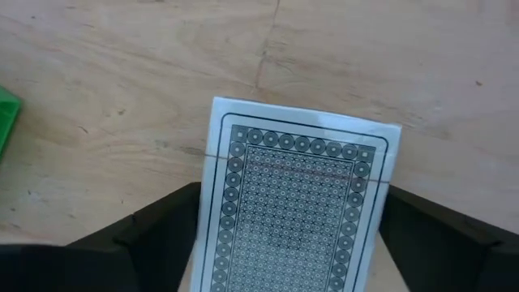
Query: To approach the green block @ (10,102) from the side facing the grey-backed card deck, do I come in from the left or right, in the camera view?
Result: Right.
Query: To slide the grey-backed card deck away from the green block @ (10,102), which way do I push it, left or right, from the camera's view?
Result: Right.
Query: If you cropped rows off the top of the photo one at a time, which of the grey-backed card deck or the green block @ (10,102) would disappear first?
Result: The green block.
